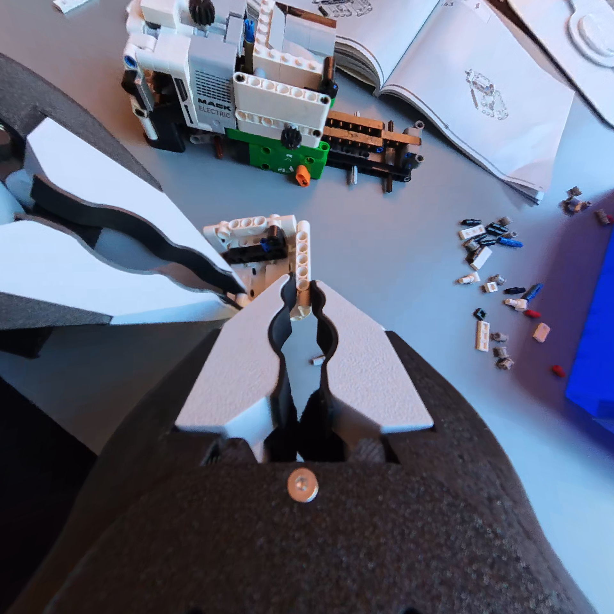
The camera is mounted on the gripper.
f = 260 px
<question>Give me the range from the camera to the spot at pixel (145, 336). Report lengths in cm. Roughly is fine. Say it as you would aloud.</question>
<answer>sixteen centimetres</answer>
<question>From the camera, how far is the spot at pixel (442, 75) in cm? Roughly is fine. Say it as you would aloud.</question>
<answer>twenty-five centimetres</answer>
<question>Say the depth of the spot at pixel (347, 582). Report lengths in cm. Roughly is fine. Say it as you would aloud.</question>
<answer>four centimetres</answer>
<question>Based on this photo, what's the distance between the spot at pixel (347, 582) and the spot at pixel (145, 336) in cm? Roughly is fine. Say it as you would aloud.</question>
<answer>seventeen centimetres</answer>
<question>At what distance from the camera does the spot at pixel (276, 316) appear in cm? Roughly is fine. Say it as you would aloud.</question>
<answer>ten centimetres</answer>
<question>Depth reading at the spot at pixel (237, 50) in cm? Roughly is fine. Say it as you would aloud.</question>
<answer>fifteen centimetres</answer>
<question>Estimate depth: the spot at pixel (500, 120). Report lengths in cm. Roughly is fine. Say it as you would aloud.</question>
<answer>twenty-six centimetres</answer>
